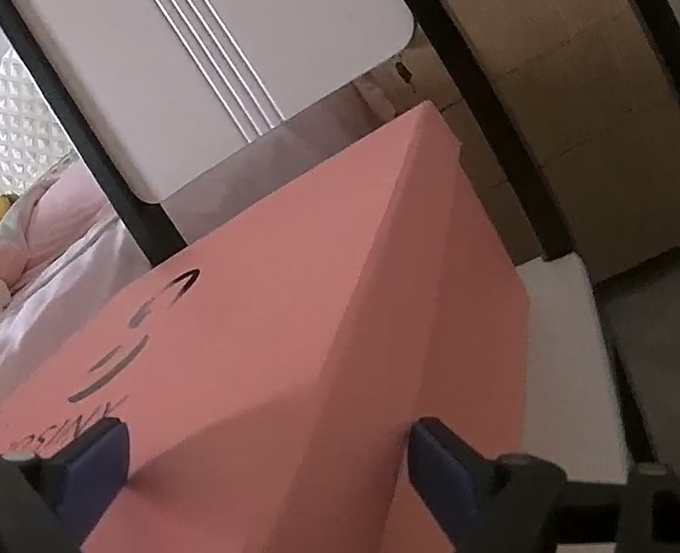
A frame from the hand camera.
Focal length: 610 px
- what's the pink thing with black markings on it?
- it's a pink box with a lid that has a face and some writing on it.
- what depth is the white chair seat at <563, 294> at
[centimeters] Reply in plain English.
- In camera coordinates, the white chair seat at <563, 294> has a depth of 40.1 centimetres.
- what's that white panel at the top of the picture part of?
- the backrest of a chair
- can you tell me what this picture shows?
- a tilted close-up of a pink box sitting on a white chair with a dark frame, with the gripper's fingers at the bottom and pinkish bedding behind.
